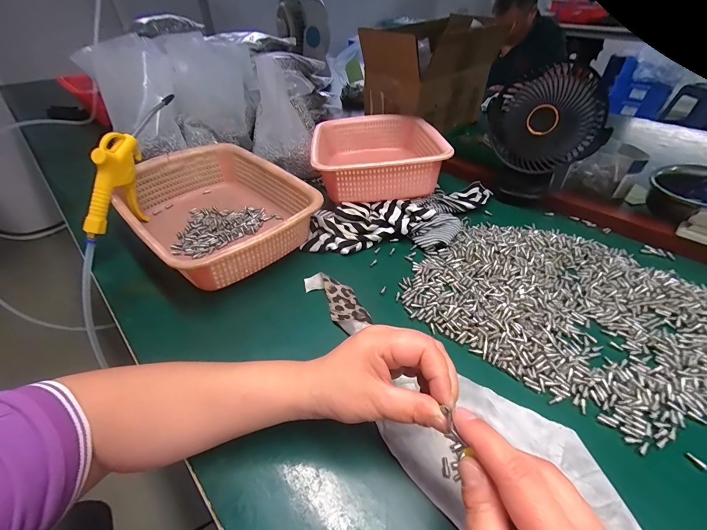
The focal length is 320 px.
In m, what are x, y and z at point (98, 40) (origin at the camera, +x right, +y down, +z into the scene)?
(-0.556, -0.489, 0.695)

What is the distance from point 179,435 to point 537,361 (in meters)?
0.33

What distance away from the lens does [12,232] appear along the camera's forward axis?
80.42 inches

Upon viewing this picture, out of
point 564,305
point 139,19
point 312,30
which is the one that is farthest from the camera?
point 139,19

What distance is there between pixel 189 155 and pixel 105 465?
0.47 meters

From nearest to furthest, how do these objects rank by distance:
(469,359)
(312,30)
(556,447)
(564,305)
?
(556,447), (469,359), (564,305), (312,30)

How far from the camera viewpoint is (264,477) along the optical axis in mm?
254

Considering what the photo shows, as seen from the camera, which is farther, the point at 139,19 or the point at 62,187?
the point at 139,19

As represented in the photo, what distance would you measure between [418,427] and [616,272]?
0.34 metres

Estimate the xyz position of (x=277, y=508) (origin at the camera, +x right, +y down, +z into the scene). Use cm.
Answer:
(-5.7, 18.3, 24.0)

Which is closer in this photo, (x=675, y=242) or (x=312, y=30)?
(x=675, y=242)

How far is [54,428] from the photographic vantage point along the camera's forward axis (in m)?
0.22

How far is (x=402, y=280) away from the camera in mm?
421

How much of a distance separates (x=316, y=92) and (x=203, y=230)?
0.57 m

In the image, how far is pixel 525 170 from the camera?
1.608 ft

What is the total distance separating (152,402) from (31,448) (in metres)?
0.07

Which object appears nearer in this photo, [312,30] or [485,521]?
[485,521]

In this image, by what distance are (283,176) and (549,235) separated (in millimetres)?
410

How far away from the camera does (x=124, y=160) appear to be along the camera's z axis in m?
0.44

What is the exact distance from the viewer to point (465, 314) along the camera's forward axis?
1.218ft

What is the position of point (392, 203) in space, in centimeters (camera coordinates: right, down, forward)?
(6.1, -9.5, 49.6)

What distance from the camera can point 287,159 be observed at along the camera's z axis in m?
0.58

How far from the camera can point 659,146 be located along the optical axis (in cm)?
73.4
